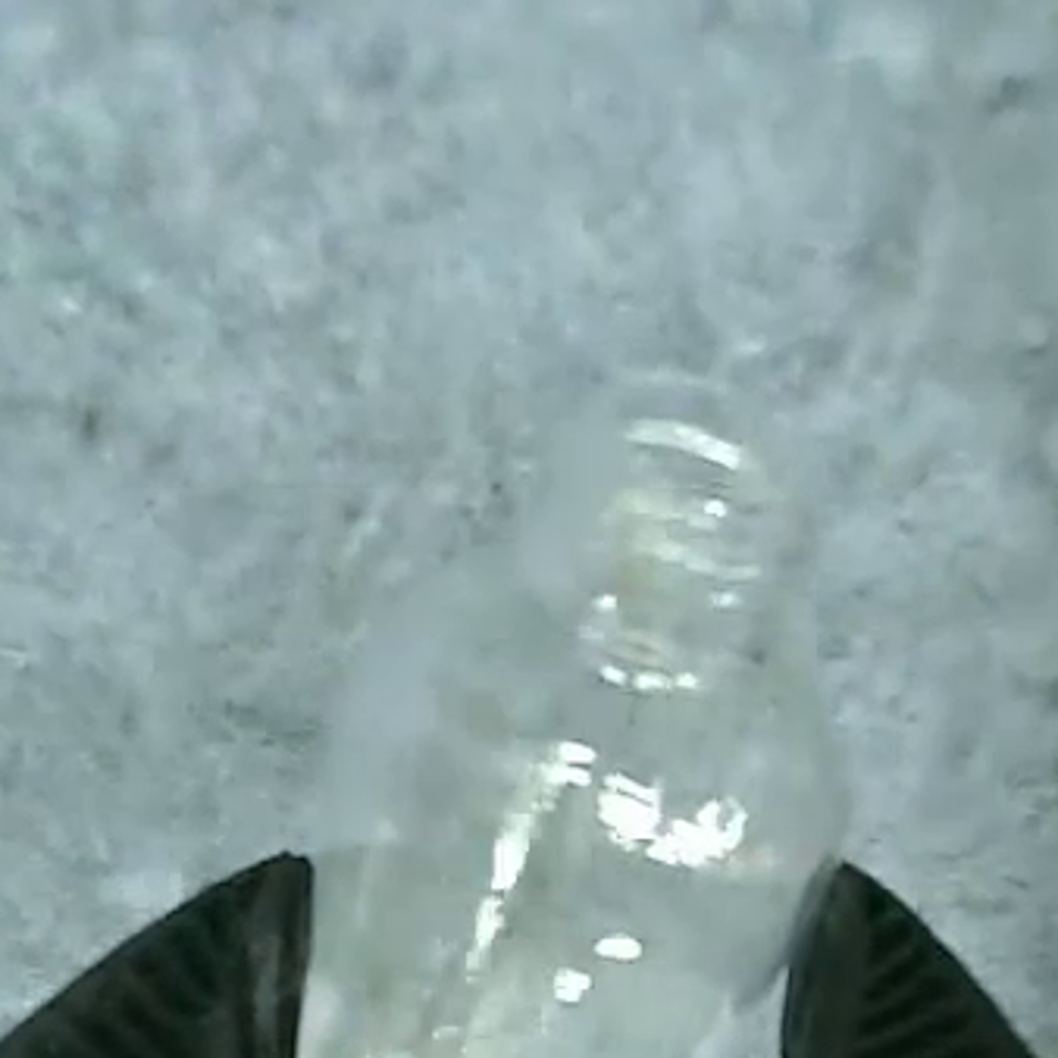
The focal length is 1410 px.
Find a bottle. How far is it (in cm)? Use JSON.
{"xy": [586, 780], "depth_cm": 14.3}
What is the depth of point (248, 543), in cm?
13.9
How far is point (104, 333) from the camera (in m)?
0.128
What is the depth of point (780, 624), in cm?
13.6
